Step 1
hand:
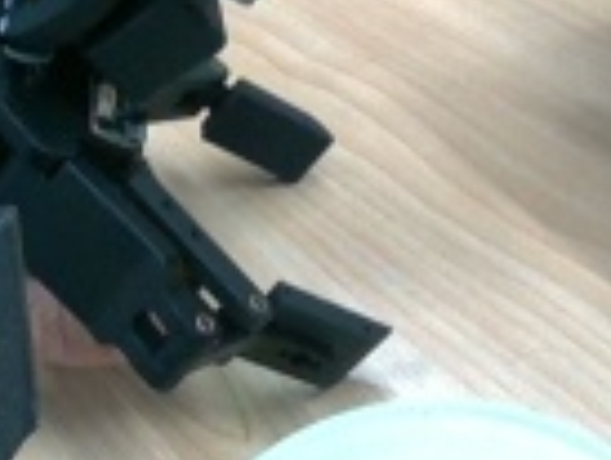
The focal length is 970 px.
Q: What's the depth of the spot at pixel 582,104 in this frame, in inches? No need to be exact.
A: About 13 inches
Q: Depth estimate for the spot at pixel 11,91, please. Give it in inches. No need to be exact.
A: About 7 inches
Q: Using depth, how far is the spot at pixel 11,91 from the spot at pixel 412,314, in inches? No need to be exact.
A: About 5 inches
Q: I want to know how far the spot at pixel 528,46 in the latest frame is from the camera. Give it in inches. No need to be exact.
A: About 14 inches
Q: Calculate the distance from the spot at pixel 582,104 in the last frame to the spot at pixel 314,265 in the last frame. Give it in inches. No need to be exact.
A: About 5 inches
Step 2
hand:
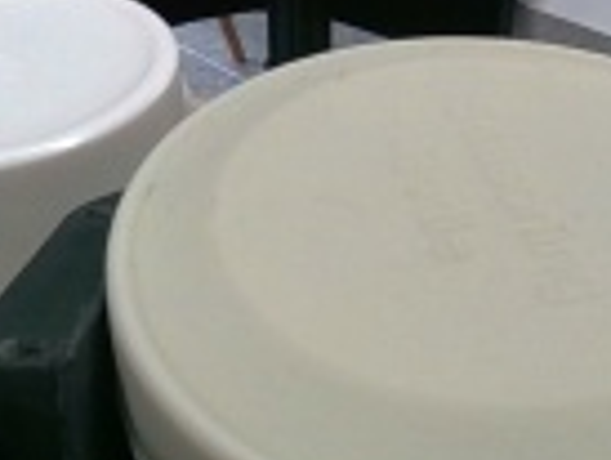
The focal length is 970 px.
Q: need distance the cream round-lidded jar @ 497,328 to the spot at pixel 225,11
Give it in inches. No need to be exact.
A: About 54 inches
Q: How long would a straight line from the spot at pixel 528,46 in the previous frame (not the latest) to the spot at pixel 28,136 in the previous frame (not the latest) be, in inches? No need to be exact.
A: About 9 inches
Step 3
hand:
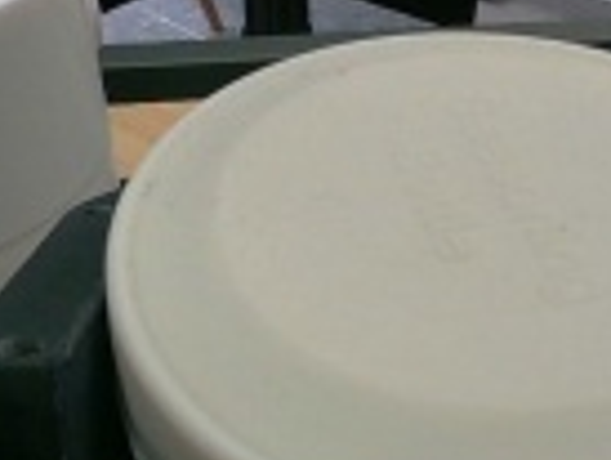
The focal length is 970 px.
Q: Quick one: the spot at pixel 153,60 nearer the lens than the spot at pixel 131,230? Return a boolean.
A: False
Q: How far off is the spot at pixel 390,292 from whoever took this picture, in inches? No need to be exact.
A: About 3 inches
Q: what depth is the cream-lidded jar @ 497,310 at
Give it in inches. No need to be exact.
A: About 3 inches
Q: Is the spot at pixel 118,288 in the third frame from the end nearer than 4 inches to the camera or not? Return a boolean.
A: False
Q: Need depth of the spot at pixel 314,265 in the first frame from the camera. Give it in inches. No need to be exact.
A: About 11 inches
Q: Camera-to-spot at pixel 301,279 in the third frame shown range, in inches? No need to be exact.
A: About 3 inches
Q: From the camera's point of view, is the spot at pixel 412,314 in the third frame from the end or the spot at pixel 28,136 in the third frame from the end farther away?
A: The spot at pixel 412,314 in the third frame from the end
